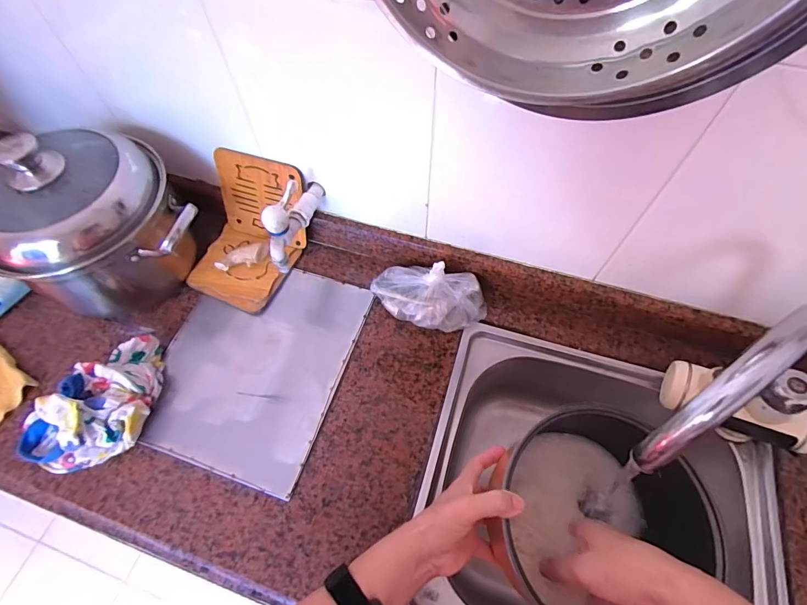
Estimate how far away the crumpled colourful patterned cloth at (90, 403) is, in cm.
51.6
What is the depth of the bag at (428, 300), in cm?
58.9
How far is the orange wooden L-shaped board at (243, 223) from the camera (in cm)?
60.6
